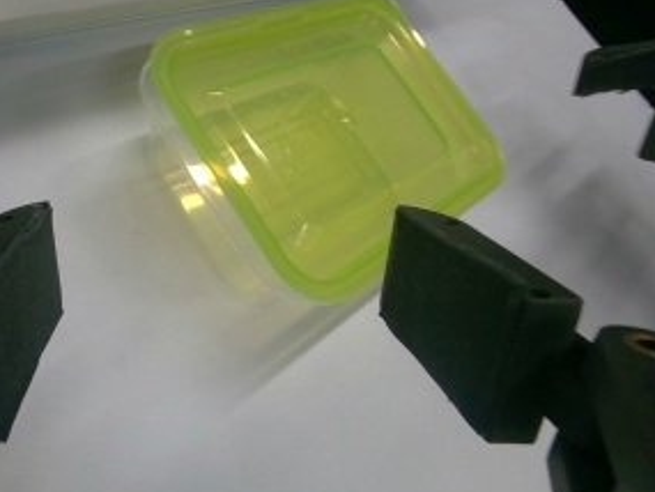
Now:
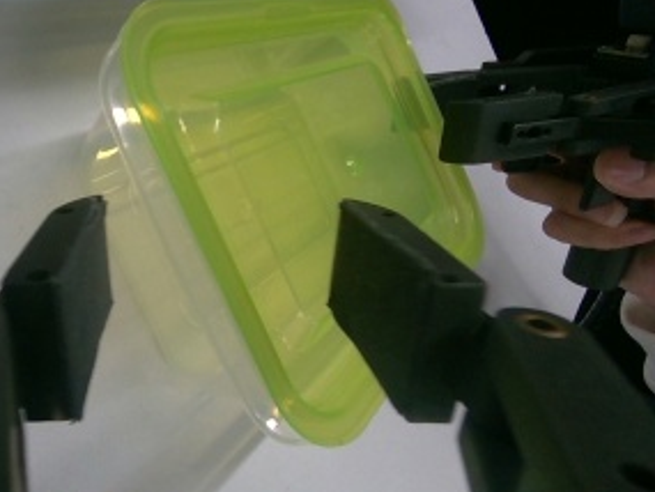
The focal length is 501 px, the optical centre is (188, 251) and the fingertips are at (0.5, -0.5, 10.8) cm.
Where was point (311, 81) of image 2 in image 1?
[321, 67]
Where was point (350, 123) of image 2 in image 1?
[362, 92]
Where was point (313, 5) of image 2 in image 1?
[306, 11]
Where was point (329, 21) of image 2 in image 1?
[326, 21]
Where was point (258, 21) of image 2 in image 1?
[257, 31]
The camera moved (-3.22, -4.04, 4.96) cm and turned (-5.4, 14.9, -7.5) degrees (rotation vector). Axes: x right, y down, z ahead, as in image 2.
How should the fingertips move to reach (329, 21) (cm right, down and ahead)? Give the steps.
In image 1: (326, 21)
Lens distortion: small
Corrected for the turn = (326, 21) rotated by (5.4, -14.9, 7.5) degrees = (227, -15)
Parallax in x = 227 - 329 = -102 px
Pixels from centre = 227 - 188 = 39 px
Depth = (focal length * move right - pixels from centre * move ahead) / parallax = (501 * (-3.22) - 39 * 4.96) / (-102) = (-1613.22 - 193.44) / (-102) = -1806.66 / (-102) = 17.7 cm
Right of the camera = (x - centre x) * depth / focal length = (329 - 188) * 17.7 / 501 = 5.0 cm
Down from the camera = (y - centre y) * depth / focal length = (21 - 251) * 17.7 / 501 = -8.1 cm
Offset = (right, down, depth) - fingertips = (5.0, -8.1, 17.7) - (0.5, -0.5, 10.8) = (4.5, -7.6, 6.9) cm
Would the fingertips close on that exact spot? no
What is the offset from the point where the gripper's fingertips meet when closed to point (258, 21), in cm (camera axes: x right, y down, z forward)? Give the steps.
In image 1: (257, 31)
Lens distortion: small
Corrected for the turn = (257, 31) rotated by (5.4, -14.9, 7.5) degrees = (159, -23)
Parallax in x = 159 - 258 = -99 px
Pixels from centre = 159 - 188 = -29 px
Depth = (focal length * move right - pixels from centre * move ahead) / parallax = (501 * (-3.22) - (-29) * 4.96) / (-99) = (-1613.22 - (-143.84)) / (-99) = -1469.38 / (-99) = 14.8 cm
Right of the camera = (x - centre x) * depth / focal length = (258 - 188) * 14.8 / 501 = 2.1 cm
Down from the camera = (y - centre y) * depth / focal length = (21 - 251) * 14.8 / 501 = -6.8 cm
Offset = (right, down, depth) - fingertips = (2.1, -6.8, 14.8) - (0.5, -0.5, 10.8) = (1.6, -6.3, 4.0) cm
Would the fingertips close on that exact spot? no
